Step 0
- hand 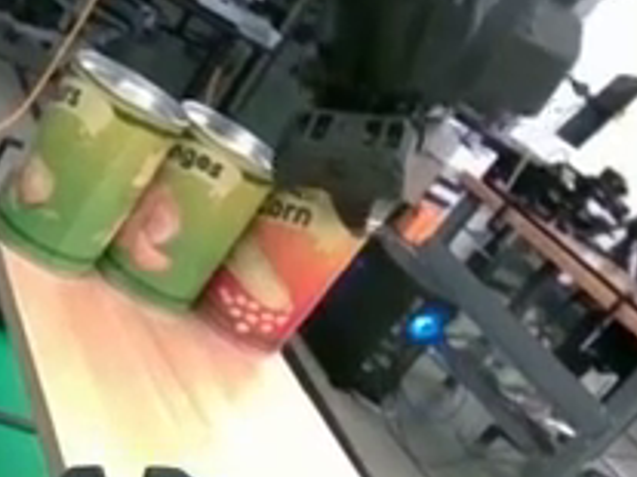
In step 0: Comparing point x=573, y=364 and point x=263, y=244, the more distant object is point x=573, y=364.
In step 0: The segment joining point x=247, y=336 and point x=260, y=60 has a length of 4.506 m.
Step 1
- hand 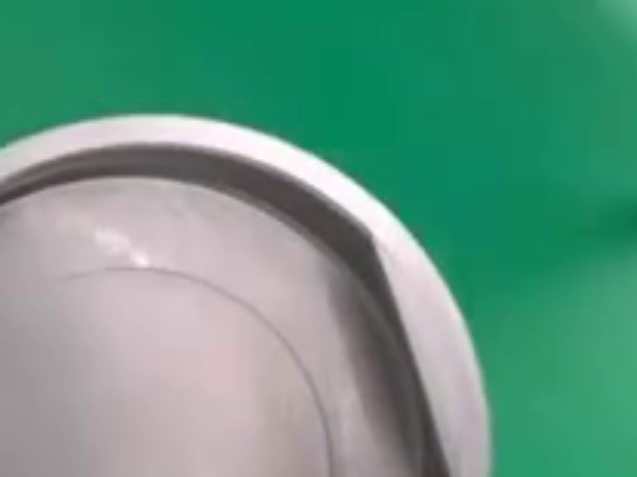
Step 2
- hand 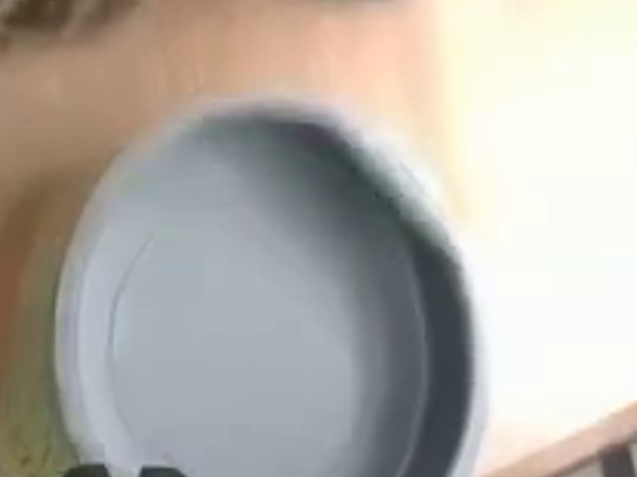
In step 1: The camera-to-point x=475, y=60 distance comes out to 0.283 m.
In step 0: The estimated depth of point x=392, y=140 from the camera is 0.454 m.
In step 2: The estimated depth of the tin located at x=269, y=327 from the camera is 0.122 m.
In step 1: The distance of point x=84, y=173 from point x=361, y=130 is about 0.177 m.
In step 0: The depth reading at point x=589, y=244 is 3.860 m.
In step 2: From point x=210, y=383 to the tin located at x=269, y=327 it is 0.010 m.
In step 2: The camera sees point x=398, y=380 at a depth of 0.130 m.
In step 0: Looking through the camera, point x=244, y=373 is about 0.562 m away.
